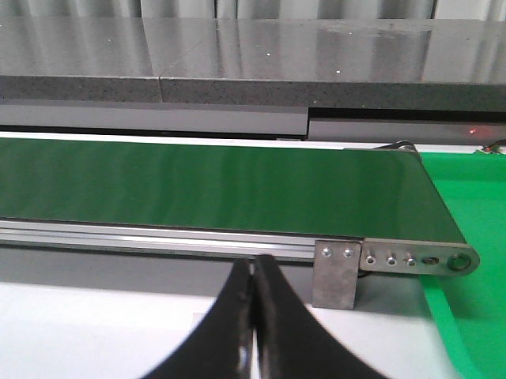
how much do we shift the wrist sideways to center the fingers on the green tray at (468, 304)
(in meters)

right: 0.172 m

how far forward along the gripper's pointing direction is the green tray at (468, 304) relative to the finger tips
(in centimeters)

around 15.8 cm

